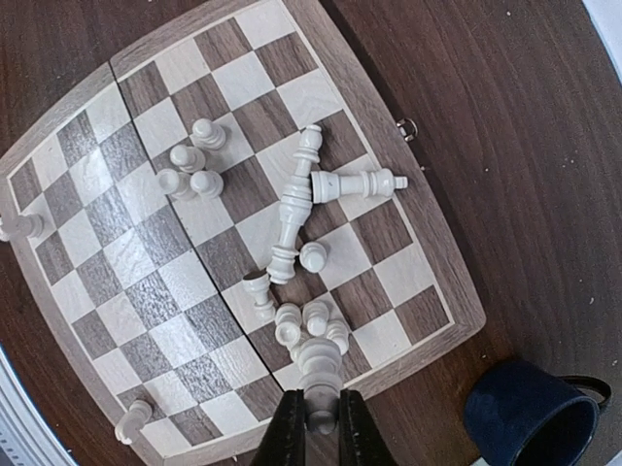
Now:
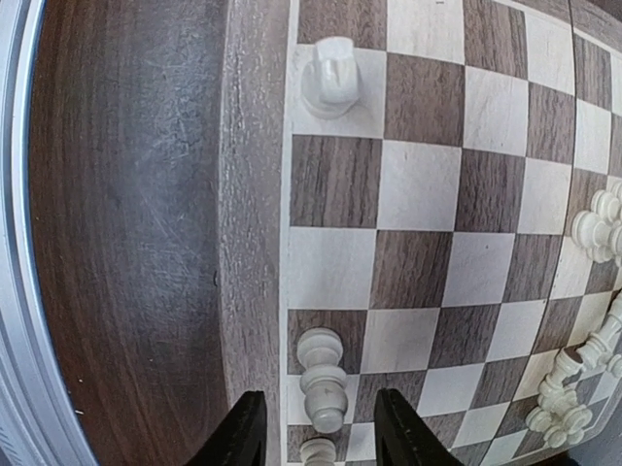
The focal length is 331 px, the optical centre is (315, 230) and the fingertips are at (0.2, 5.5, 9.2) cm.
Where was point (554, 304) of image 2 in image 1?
[204, 247]
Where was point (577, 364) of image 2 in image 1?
[255, 281]
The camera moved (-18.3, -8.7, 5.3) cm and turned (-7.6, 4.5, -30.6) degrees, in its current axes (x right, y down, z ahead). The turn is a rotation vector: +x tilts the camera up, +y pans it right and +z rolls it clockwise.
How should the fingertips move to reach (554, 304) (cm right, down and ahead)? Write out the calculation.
Match in image 1: (204, 247)
Lens distortion: too large to triangulate
Depth by eye ~ 12.6 cm
Right of the camera ~ 11.4 cm
Down from the camera ~ 3.5 cm
Offset = (right, down, depth) - fingertips = (11.4, 3.5, 12.6) - (0.2, 5.5, 9.2) = (11.2, -2.0, 3.4) cm
Is that point where the fingertips would close? no
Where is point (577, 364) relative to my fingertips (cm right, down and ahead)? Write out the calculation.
Match in image 1: (255, 281)
Lens distortion: too large to triangulate
Depth by eye ~ 11.9 cm
Right of the camera ~ 13.1 cm
Down from the camera ~ 6.7 cm
Offset = (right, down, depth) - fingertips = (13.1, 6.7, 11.9) - (0.2, 5.5, 9.2) = (12.9, 1.2, 2.7) cm
Is that point where the fingertips would close? no
